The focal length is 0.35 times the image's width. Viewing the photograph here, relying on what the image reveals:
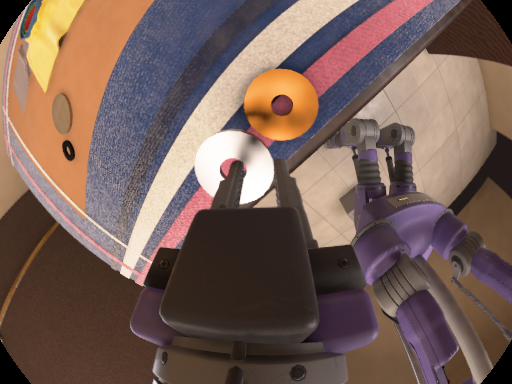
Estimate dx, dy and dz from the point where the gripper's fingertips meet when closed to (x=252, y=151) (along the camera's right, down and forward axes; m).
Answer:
(-0.006, -0.012, -0.014)

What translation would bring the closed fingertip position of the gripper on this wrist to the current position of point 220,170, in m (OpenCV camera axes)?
(-0.037, 0.003, 0.001)

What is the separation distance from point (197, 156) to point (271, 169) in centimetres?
7.0

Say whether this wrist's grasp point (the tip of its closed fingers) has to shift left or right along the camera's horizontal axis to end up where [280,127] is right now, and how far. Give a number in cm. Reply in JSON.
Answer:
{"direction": "right", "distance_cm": 3.1}

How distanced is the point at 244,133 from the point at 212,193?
0.070 m

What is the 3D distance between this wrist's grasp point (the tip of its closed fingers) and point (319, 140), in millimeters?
147

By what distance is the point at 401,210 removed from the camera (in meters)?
0.377

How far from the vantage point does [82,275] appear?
0.918 metres

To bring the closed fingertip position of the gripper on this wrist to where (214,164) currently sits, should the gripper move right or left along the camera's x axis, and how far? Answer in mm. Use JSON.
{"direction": "left", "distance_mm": 41}

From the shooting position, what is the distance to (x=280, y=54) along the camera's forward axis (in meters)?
0.182

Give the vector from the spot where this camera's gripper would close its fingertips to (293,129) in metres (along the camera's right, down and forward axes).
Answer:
(0.049, -0.063, 0.064)

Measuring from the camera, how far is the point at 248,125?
24.5 cm

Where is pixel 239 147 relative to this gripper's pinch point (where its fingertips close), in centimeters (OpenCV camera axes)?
(-1.7, -1.5, -1.6)

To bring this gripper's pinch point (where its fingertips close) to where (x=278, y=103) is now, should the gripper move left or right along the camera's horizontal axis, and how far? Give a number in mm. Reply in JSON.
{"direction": "right", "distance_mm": 28}

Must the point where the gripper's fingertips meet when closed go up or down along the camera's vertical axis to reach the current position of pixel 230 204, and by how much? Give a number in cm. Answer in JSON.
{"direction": "down", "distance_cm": 3.1}

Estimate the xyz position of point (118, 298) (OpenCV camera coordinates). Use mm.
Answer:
(-1248, 967, 1067)

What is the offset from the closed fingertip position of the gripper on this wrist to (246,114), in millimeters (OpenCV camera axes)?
(-15, -80, 55)

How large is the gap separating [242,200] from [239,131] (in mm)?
70

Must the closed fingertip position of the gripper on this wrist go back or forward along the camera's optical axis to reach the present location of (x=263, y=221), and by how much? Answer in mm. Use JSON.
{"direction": "back", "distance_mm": 121}

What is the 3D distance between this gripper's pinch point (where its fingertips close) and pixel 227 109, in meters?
0.117
